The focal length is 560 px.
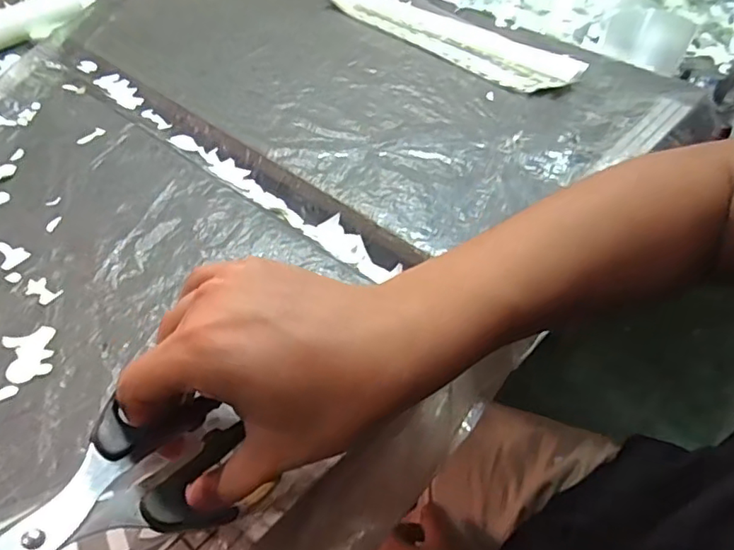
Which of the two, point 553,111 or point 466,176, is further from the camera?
point 553,111

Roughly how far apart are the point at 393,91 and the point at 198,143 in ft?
0.68

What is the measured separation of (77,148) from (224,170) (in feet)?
0.39

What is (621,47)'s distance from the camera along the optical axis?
70.2cm

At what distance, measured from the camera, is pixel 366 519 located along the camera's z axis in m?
0.30

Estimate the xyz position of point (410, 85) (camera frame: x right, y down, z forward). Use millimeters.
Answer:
(45, -202, 588)

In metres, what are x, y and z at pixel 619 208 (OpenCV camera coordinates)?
(0.132, -0.036, 0.297)

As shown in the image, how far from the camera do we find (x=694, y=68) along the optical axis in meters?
0.68

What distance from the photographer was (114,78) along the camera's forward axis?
563 mm

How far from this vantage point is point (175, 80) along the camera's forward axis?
0.56 metres

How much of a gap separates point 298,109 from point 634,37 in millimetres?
450

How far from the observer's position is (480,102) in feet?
1.87

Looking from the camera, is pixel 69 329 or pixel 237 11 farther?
pixel 237 11

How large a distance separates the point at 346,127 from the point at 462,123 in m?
0.11

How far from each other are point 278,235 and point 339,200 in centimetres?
6.5

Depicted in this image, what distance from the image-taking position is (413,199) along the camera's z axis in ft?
1.46

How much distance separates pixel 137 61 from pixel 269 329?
481mm

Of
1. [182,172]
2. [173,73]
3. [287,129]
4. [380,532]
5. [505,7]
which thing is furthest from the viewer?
[505,7]

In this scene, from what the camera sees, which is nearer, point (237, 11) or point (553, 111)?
point (553, 111)

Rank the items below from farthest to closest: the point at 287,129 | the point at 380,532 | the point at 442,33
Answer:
the point at 442,33, the point at 287,129, the point at 380,532

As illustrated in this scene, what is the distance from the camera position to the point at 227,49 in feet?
2.04

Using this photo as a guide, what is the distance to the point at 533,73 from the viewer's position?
0.60m

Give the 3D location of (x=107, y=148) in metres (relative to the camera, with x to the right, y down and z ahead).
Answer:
(-0.219, -0.108, 0.464)
